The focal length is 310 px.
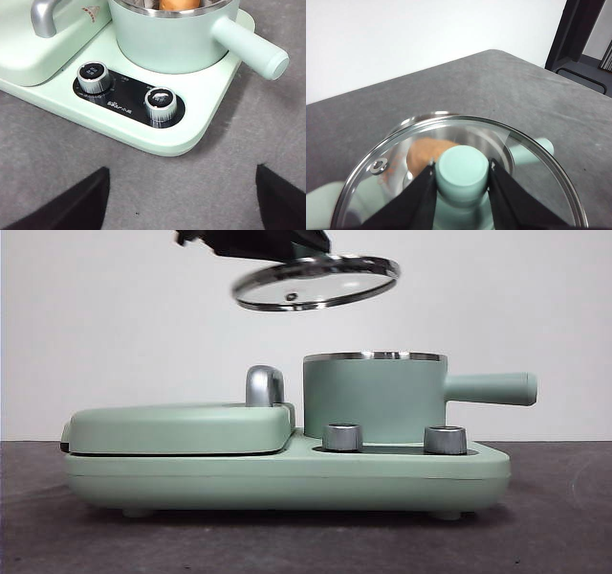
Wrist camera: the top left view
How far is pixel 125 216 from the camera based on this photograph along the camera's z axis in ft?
1.052

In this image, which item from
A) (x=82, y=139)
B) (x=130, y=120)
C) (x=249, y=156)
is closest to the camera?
(x=130, y=120)

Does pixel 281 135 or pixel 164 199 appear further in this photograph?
pixel 281 135

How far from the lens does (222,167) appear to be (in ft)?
1.128

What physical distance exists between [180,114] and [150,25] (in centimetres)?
9.7

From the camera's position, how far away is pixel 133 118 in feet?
1.070

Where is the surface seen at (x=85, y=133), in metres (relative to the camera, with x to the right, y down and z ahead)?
(-0.081, 0.023, 0.386)

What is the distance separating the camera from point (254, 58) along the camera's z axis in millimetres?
287

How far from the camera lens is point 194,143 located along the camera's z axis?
318 millimetres

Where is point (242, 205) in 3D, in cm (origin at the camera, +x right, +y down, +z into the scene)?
(9.3, 9.4, 31.6)

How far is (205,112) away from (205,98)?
20 mm

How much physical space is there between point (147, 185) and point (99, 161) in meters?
0.063

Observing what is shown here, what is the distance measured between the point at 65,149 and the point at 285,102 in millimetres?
283

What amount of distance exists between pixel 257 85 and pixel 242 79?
2.2 centimetres

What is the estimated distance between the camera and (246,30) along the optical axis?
30.4 centimetres

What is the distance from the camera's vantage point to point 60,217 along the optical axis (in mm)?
87

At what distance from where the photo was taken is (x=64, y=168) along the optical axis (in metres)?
0.360

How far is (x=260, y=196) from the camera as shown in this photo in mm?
114

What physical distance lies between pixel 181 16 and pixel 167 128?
11.2cm

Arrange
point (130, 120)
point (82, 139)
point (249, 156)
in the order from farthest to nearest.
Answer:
point (82, 139) → point (249, 156) → point (130, 120)

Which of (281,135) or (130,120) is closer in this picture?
(130,120)

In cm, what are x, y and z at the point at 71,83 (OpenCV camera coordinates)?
(-9.3, -3.7, 36.1)
